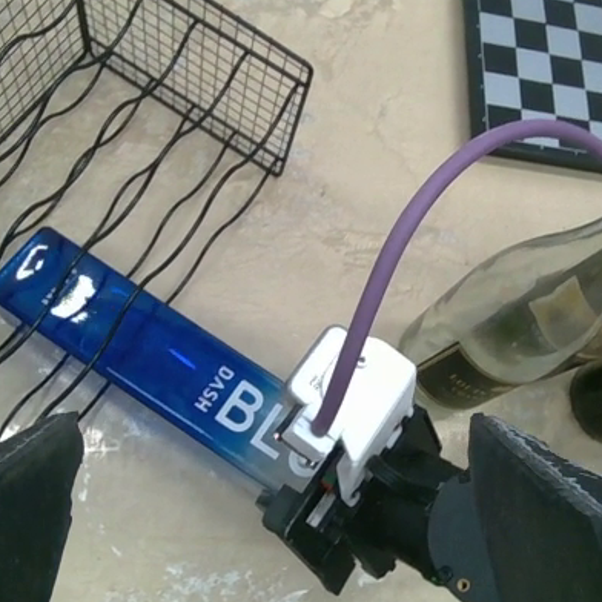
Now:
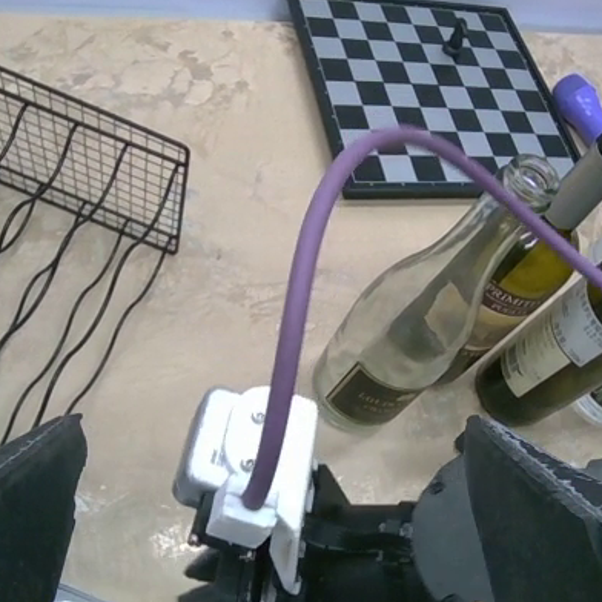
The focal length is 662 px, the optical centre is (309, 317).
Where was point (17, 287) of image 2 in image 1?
[110, 189]
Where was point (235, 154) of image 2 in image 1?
[363, 81]
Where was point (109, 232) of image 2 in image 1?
[214, 144]
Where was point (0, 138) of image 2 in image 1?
[117, 23]
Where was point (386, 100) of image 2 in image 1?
[544, 46]
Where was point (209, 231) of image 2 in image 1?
[318, 162]
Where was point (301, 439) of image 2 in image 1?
moved
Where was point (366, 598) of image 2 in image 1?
moved
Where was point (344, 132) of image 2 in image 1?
[488, 76]
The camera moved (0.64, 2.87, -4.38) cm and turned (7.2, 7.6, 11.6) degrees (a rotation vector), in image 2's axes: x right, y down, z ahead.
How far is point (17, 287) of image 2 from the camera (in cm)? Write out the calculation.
Same point in image 1: (110, 189)
Lens distortion: small
With the camera's turn undone = (110, 189) rotated by (-7.2, -7.6, -11.6) degrees = (-1, 322)
Shift in y = 322 - 287 = 35 px
Pixels from centre = 322 - 317 = 5 px
Depth = (focal length · move down - pixels from centre · move ahead) / shift = (662 · 2.87 - 5 · (-4.38)) / 35 = (1899.94 - (-21.9)) / 35 = 1921.84 / 35 = 54.9 cm
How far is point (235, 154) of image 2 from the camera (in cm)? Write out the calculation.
Same point in image 1: (363, 81)
Lens distortion: small
With the camera's turn undone = (363, 81) rotated by (-7.2, -7.6, -11.6) degrees = (236, 173)
Shift in y = 173 - 154 = 19 px
Pixels from centre = 173 - 317 = -144 px
Depth = (focal length · move down - pixels from centre · move ahead) / shift = (662 · 2.87 - (-144) · (-4.38)) / 19 = (1899.94 - 630.72) / 19 = 1269.22 / 19 = 66.8 cm
